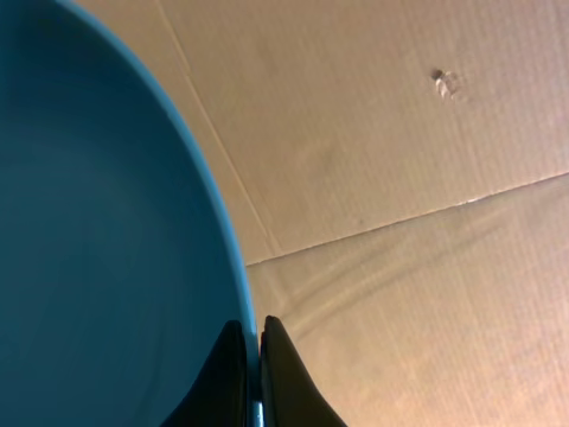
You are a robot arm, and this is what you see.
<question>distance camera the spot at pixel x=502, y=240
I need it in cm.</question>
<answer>37 cm</answer>
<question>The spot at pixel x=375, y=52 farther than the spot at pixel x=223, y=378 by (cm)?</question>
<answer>25 cm</answer>
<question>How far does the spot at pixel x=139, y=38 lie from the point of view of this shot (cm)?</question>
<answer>34 cm</answer>
